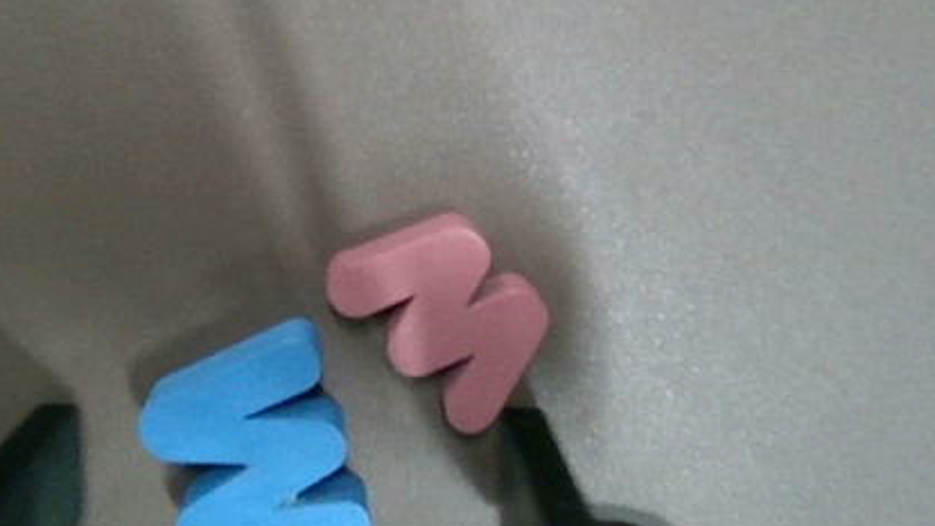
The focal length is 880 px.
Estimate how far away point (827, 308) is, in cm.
14.5
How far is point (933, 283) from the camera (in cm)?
14.5
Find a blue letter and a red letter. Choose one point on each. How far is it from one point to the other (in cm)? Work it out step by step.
Blue letter: pixel (260, 450), depth ≈ 13.7 cm
Red letter: pixel (437, 308), depth ≈ 13.4 cm
Gap in the image plane ≈ 3.6 cm
Depth gap = 13.7 − 13.4 = 0.3 cm
Distance = √(gap in the image plane² + depth gap²) = √(3.6² + 0.3²) = 3.6 cm
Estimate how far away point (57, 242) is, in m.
0.139
